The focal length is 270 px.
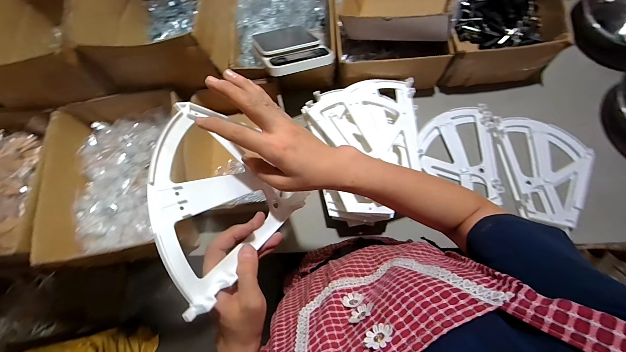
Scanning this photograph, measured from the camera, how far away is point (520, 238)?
30.6cm

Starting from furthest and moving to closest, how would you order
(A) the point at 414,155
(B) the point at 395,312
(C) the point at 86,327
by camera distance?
(C) the point at 86,327
(A) the point at 414,155
(B) the point at 395,312

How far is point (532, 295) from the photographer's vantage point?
0.220 m

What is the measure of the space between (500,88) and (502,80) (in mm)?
29

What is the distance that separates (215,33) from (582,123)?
0.965 metres

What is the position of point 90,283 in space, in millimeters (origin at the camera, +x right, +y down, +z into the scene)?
(-937, 455, 1139)

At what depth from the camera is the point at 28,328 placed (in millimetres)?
1058

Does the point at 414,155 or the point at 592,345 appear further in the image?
the point at 414,155

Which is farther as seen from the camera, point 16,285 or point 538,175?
point 16,285

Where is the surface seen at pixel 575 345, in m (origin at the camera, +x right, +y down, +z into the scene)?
(0.183, 0.118, 0.189)

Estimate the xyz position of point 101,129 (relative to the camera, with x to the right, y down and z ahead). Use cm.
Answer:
(-51.6, -11.3, 66.1)

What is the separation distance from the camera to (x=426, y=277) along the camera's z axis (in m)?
0.285

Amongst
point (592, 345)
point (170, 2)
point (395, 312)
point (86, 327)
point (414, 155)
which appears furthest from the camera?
point (86, 327)

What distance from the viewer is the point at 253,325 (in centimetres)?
29.0

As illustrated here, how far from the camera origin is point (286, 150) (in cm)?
29.5

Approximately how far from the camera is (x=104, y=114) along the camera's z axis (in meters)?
0.655

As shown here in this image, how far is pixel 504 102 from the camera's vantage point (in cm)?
88.1

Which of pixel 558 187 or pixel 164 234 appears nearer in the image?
pixel 164 234

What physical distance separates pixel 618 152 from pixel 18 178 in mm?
1394

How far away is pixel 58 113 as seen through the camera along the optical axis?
1.947 feet

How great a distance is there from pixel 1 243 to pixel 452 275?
0.881m

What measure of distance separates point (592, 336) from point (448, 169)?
493 millimetres

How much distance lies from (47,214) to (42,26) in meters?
0.531
